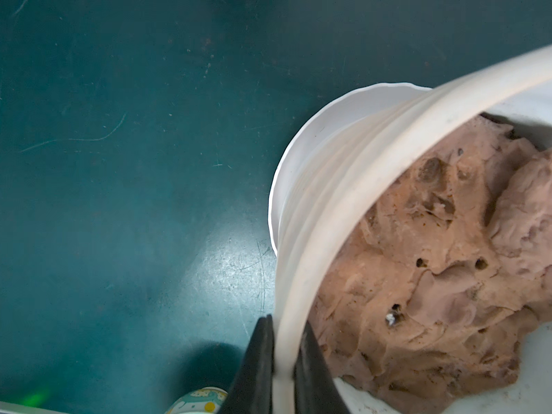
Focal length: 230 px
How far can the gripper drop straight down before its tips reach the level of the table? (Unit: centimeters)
14.7cm.
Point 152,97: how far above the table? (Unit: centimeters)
0.0cm.
